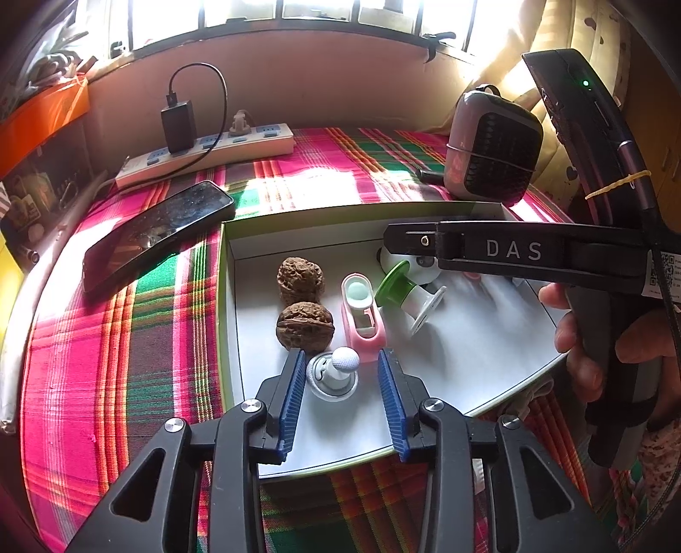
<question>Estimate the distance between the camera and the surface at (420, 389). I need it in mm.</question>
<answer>I'd say 88 mm.</answer>
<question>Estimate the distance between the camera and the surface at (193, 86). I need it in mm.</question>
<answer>I'd say 295 mm.</answer>
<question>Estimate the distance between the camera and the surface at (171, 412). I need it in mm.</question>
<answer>I'd say 110 mm.</answer>
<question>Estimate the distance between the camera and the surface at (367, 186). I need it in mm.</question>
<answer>I'd say 264 mm.</answer>
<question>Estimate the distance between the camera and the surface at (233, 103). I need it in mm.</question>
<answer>I'd say 349 mm.</answer>
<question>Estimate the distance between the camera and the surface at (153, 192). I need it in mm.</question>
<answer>I'd say 246 mm.</answer>
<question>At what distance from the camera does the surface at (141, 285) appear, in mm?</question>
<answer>Around 158 mm.</answer>
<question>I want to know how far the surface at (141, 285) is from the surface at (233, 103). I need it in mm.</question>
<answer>Straight line: 380 mm.</answer>
